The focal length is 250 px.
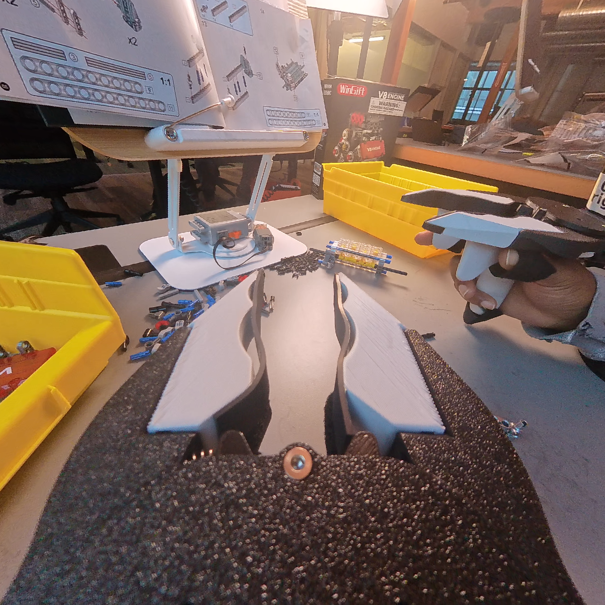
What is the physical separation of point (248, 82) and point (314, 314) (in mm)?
277

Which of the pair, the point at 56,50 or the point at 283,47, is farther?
the point at 283,47

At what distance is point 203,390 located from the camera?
0.234 feet

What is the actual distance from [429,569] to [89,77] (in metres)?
0.288

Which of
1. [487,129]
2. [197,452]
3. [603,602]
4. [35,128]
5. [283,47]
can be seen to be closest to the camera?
[197,452]

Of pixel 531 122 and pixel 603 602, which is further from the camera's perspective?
pixel 531 122

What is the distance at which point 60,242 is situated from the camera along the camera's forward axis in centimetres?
38.1

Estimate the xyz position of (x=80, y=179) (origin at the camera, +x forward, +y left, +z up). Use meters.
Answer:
(1.427, 1.250, 0.694)

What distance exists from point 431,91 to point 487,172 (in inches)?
121.88

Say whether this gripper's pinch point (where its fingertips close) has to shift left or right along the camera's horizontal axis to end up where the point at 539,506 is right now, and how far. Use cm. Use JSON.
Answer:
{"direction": "right", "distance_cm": 4.6}

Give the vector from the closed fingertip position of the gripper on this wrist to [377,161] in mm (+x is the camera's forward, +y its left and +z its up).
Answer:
(512, -195, 354)

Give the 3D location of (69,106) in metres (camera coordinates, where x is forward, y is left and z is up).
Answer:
(0.169, 0.155, 0.130)

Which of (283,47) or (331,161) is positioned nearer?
(283,47)

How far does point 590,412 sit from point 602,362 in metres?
0.070

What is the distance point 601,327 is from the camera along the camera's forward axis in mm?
221

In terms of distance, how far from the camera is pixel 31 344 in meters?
0.210

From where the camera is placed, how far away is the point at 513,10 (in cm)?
328.9

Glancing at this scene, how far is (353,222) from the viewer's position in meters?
0.543

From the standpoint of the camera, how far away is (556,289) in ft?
0.735

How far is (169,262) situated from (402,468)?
37.8cm

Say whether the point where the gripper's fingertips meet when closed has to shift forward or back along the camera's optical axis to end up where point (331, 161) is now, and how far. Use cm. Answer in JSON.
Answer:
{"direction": "forward", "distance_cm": 47.8}

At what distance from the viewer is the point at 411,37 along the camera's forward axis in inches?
167.90

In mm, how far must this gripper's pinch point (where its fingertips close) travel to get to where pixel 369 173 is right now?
603

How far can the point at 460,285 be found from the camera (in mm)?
268

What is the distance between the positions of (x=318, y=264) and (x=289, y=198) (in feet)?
1.132

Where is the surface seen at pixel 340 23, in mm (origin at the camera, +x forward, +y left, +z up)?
(569, -84, 626)

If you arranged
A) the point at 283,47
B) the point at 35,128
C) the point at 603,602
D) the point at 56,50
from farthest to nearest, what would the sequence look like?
the point at 35,128, the point at 283,47, the point at 56,50, the point at 603,602
